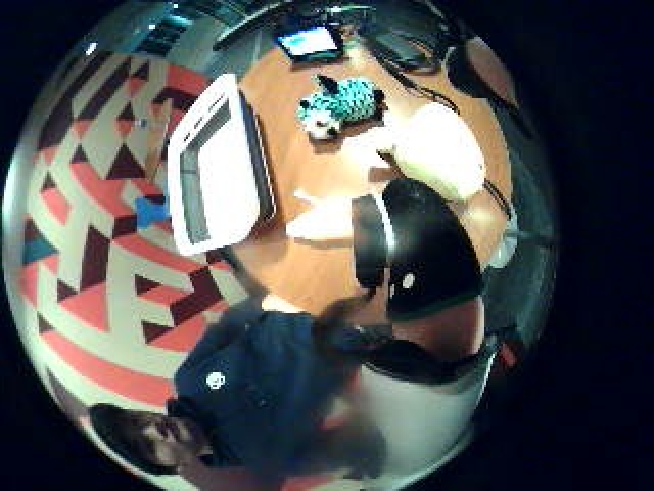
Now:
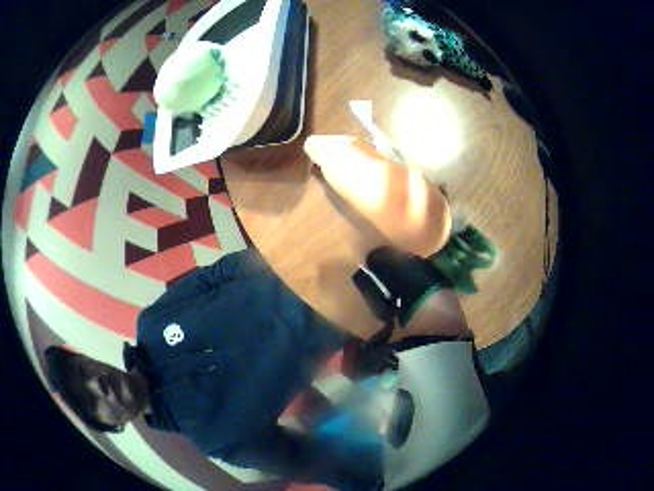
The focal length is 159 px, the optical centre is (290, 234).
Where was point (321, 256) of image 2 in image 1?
[312, 277]
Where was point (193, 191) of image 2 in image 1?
[193, 265]
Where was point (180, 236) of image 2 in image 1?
[192, 307]
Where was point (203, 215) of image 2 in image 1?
[208, 285]
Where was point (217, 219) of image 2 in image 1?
[222, 286]
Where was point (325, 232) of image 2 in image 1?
[309, 261]
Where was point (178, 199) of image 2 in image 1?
[182, 274]
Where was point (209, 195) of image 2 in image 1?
[209, 265]
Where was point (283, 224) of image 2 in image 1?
[282, 266]
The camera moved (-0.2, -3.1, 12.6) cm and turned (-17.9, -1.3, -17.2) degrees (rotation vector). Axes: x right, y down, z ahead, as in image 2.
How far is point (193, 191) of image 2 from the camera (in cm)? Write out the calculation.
In image 1: (193, 265)
Lens distortion: too large to triangulate
Depth ≈ 150.4 cm
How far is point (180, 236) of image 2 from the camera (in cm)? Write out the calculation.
In image 1: (192, 307)
Lens distortion: too large to triangulate
Depth ≈ 123.9 cm
